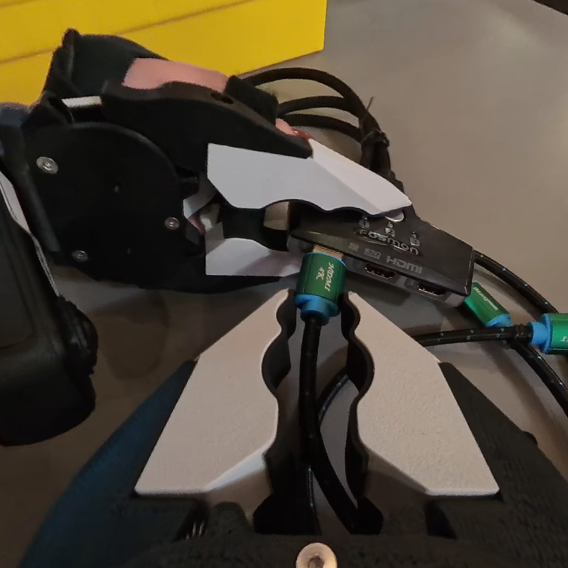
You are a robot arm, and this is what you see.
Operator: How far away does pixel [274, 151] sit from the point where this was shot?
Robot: 5.6 in, roughly.
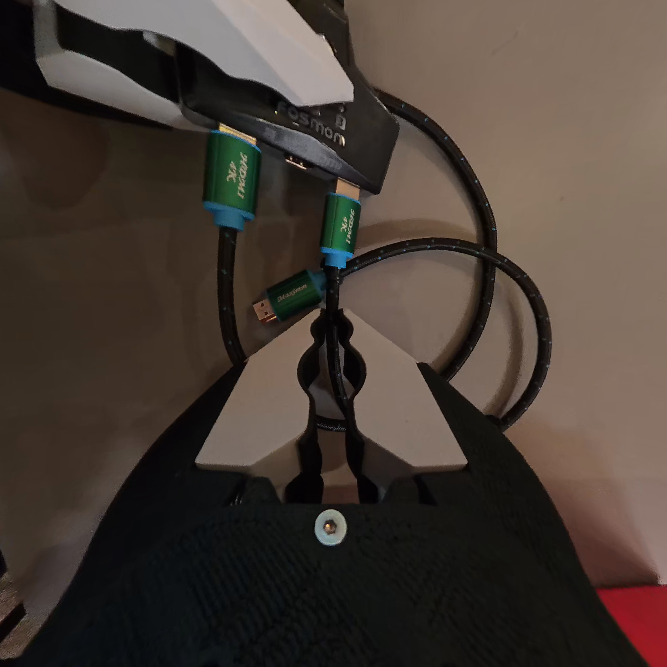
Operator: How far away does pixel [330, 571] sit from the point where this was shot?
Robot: 1.8 in, roughly.
